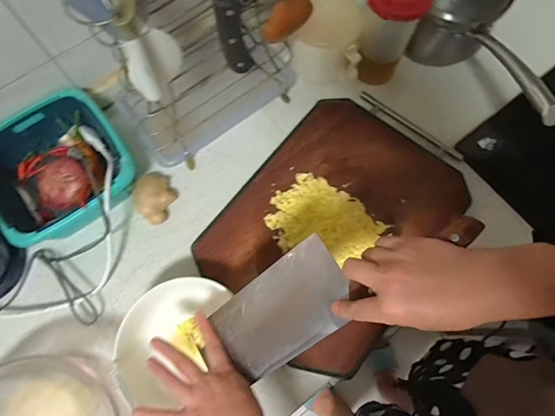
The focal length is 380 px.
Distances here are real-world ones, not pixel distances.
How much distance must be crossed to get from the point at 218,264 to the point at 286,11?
0.351 metres

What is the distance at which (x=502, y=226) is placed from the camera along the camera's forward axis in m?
0.592

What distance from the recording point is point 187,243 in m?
0.591

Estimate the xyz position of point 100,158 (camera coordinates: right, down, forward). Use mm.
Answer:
(-284, -80, 616)

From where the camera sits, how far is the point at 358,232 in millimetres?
565

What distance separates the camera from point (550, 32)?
30.51 inches

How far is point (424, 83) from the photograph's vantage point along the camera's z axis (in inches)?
27.42

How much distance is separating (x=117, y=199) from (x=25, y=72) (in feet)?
0.725

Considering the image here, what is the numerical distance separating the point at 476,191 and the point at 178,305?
19.33 inches

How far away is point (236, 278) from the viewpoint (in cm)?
55.8

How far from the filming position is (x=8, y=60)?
0.525 metres

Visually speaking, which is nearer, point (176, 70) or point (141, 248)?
point (176, 70)

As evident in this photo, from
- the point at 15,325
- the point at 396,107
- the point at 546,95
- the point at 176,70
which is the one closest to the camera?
the point at 176,70

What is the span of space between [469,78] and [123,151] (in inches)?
23.56

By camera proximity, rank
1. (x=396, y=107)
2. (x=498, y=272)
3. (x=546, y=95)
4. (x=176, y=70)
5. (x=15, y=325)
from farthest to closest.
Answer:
(x=396, y=107) → (x=15, y=325) → (x=546, y=95) → (x=176, y=70) → (x=498, y=272)

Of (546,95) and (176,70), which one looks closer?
(176,70)

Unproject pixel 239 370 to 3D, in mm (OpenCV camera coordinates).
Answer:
(-42, 178, 420)

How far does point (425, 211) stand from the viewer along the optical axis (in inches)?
23.05

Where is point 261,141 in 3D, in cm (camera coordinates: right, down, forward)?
(-2.6, -11.2, 64.5)

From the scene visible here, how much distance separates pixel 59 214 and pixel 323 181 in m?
0.426

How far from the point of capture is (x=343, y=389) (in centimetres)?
115.7

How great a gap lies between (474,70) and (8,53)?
0.728m
